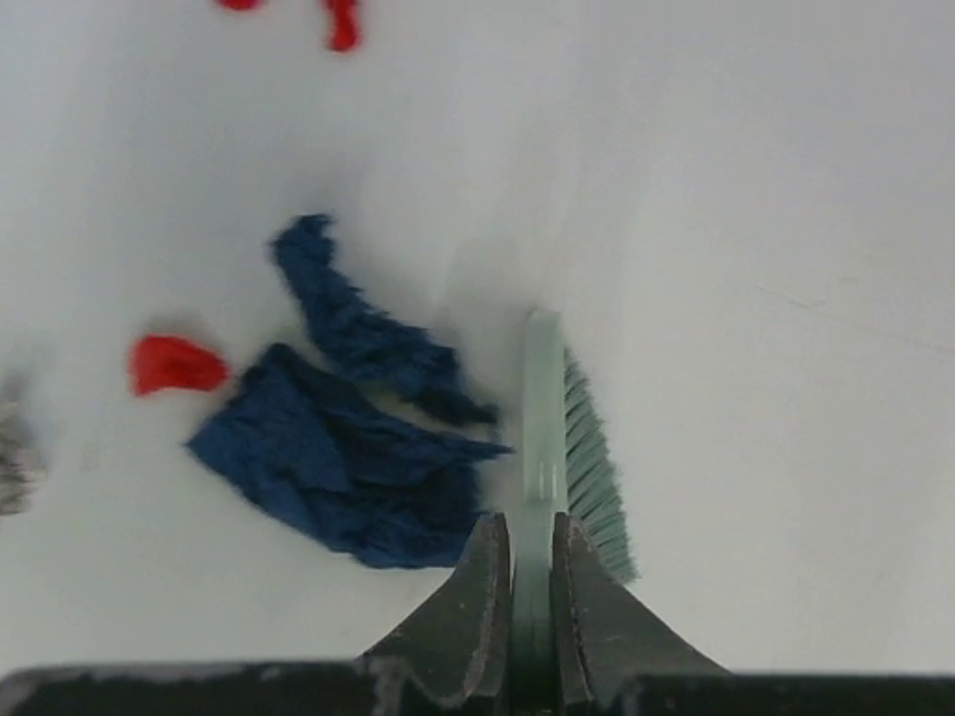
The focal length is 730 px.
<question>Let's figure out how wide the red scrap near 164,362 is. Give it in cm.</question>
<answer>1.8 centimeters.</answer>
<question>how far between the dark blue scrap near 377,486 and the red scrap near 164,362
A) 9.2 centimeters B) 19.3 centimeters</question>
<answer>A) 9.2 centimeters</answer>
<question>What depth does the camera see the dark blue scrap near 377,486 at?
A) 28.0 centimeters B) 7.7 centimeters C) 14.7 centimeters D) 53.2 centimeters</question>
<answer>A) 28.0 centimeters</answer>
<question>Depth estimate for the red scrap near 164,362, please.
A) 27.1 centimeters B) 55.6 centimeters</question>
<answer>A) 27.1 centimeters</answer>
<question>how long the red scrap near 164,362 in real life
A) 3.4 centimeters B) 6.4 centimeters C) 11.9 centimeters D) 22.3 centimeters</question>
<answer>A) 3.4 centimeters</answer>
